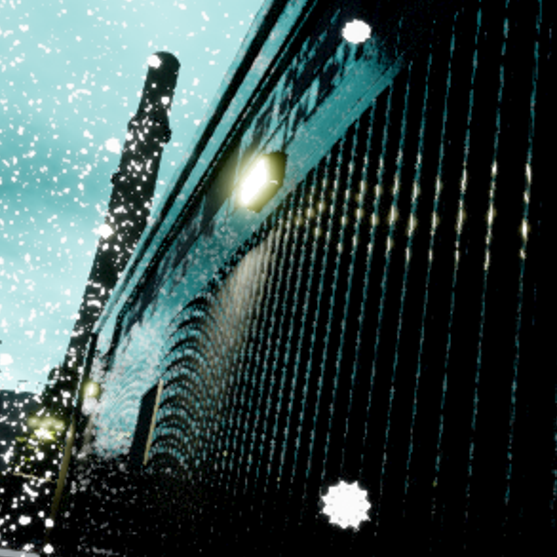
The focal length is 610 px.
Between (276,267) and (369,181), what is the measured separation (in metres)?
1.15

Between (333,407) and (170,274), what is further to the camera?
(170,274)

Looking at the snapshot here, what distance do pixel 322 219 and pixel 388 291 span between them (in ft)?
3.69

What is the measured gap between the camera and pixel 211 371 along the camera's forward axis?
5112mm

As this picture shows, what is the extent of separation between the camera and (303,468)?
9.96 feet

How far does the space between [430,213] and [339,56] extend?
2625mm

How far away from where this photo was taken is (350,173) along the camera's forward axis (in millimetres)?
3701

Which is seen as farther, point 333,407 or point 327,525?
point 333,407

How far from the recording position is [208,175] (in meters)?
8.13

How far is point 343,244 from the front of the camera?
137 inches

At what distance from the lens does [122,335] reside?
12.8 metres

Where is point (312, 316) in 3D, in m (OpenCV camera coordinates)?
(0.19, 0.23, 3.55)

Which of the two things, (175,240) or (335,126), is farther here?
(175,240)

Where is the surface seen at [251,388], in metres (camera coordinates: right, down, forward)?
(-0.18, 0.75, 4.09)

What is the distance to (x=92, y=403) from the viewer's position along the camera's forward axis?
44.5 ft

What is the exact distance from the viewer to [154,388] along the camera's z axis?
7.02 m

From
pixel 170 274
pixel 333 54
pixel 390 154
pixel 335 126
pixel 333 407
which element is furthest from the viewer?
pixel 170 274

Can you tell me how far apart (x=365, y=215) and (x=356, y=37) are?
1503 millimetres

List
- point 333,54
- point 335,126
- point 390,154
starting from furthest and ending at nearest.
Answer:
point 333,54 > point 335,126 > point 390,154

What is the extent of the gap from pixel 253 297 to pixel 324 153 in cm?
113

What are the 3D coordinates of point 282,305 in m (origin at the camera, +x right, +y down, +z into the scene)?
(0.02, 0.19, 4.05)

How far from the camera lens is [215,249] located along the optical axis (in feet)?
20.6

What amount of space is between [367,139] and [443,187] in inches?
38.9
